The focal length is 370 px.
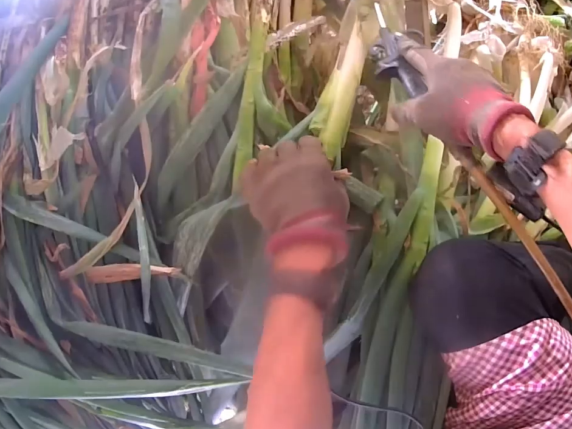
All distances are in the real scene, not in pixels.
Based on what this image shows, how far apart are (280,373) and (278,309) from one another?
0.180 ft

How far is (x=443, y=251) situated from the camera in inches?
13.41

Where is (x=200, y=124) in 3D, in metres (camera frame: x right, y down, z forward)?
(-0.102, -0.104, 0.421)

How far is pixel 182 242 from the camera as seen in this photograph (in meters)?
0.409

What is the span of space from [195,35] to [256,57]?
0.287ft

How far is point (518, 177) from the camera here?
25.5 cm

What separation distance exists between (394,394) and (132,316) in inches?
13.88

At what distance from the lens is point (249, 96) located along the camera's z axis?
42.2 centimetres

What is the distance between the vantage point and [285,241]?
0.336 m

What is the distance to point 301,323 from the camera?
299mm

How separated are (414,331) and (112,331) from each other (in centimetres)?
33.8

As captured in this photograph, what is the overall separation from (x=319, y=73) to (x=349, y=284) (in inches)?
12.64

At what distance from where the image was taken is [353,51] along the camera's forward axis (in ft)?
1.474

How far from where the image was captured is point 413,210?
1.344 ft

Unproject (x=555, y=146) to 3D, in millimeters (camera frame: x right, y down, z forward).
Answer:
(202, -54, 225)

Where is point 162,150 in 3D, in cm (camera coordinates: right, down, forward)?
(-16.2, -8.2, 45.9)

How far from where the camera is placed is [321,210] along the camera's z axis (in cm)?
33.5
